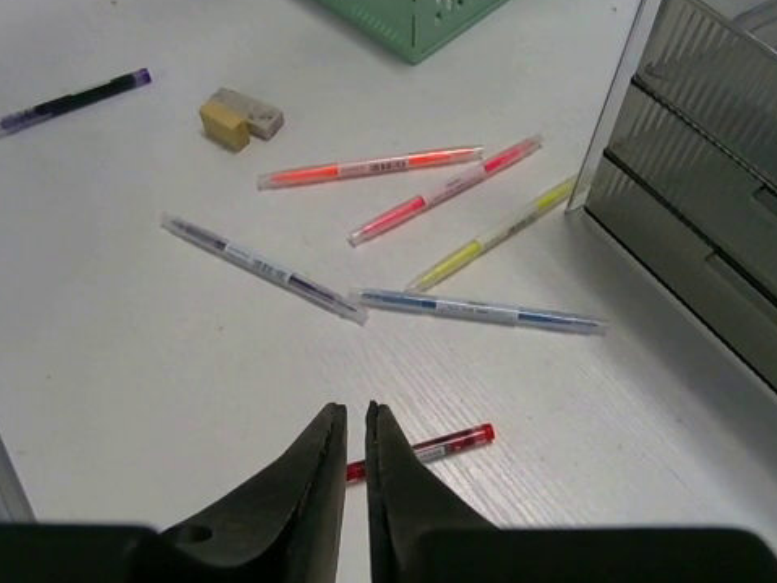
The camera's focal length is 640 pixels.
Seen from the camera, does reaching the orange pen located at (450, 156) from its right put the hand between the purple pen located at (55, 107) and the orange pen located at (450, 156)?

No.

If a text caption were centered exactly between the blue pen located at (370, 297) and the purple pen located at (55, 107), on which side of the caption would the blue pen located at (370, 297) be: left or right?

Right.

